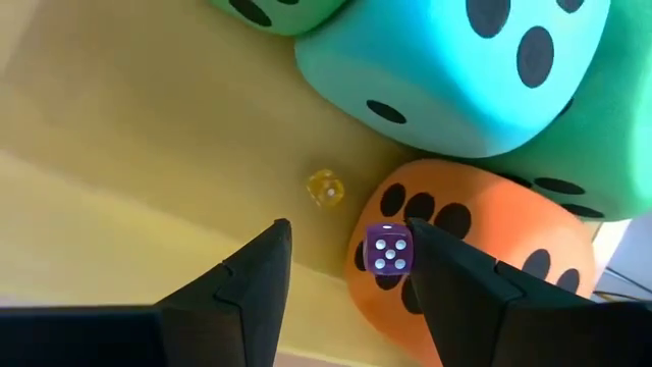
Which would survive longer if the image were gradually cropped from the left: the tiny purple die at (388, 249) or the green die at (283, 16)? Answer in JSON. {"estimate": "the tiny purple die"}
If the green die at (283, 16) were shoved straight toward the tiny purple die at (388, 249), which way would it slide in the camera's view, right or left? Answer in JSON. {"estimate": "right"}
